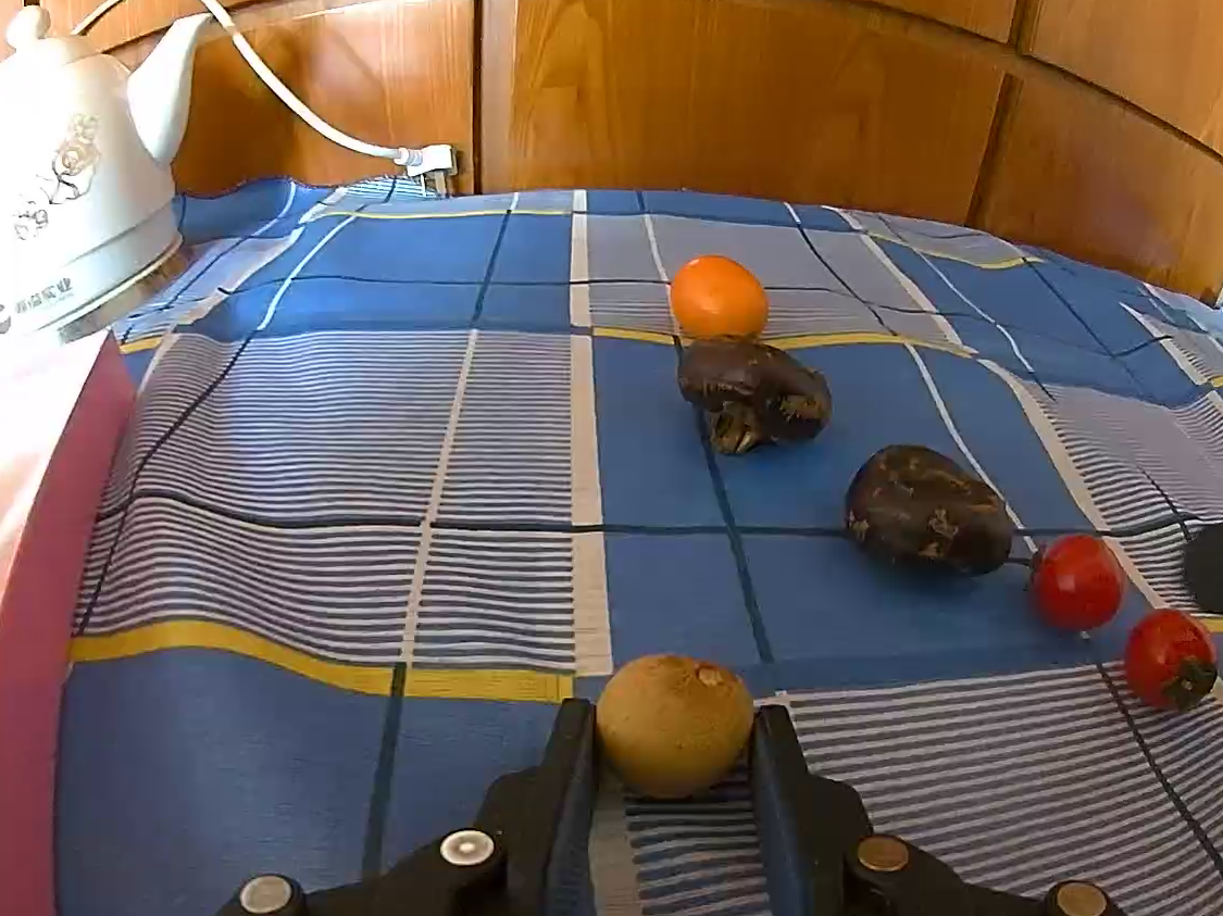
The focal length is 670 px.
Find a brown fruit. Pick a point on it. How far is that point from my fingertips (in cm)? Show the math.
Where the fingertips would meet: pixel (668, 724), depth ≈ 13.1 cm
Brown fruit: pixel (673, 723), depth ≈ 10.6 cm
Ahead = object depth - fingertip depth = 10.6 - 13.1 = -2.5 cm
Right of the fingertips ≈ 0.1 cm
Down from the fingertips ≈ -0.7 cm
Total distance = √(ahead² + right² + down²) = √((-2.5)² + 0.1² + (-0.7)²) = 2.6 cm
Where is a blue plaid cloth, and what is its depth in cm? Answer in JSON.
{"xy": [328, 446], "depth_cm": 17.6}
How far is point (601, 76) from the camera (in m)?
0.36
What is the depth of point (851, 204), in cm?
44.9
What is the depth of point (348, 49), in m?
0.31
